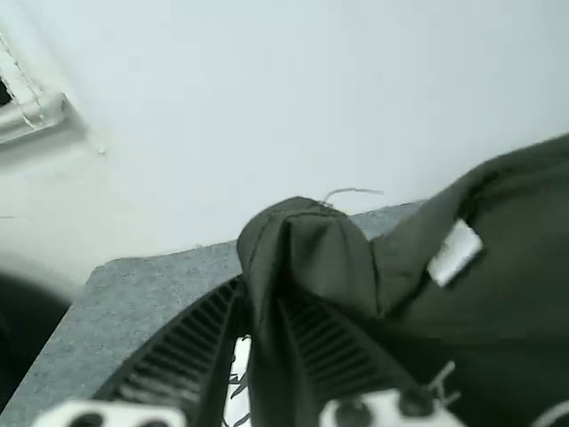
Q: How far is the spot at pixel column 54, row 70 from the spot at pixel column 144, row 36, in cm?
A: approximately 12.3 cm
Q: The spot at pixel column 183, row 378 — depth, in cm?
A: approximately 8.7 cm
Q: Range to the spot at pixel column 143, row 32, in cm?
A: approximately 44.6 cm
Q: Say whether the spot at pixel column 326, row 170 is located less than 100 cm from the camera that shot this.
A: yes
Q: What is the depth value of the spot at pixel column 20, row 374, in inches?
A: approximately 21.8 in
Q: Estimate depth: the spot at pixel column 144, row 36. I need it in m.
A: approximately 0.449 m
